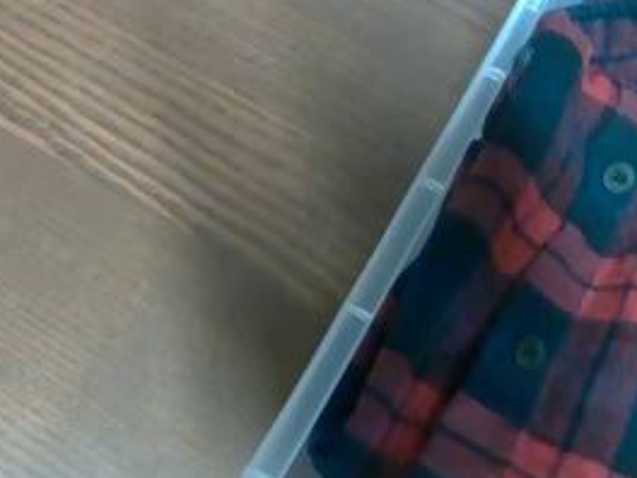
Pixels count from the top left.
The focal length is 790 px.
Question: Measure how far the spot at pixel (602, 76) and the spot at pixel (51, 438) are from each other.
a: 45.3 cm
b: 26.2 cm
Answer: b

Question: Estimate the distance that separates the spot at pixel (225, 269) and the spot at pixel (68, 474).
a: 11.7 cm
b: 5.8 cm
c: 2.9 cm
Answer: a

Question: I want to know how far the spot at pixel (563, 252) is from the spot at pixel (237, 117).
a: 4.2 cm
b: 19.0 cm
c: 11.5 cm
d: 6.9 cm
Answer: b

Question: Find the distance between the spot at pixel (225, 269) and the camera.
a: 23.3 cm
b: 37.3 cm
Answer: b

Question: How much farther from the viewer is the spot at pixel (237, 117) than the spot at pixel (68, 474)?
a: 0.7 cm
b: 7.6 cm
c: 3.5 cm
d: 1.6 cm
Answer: b

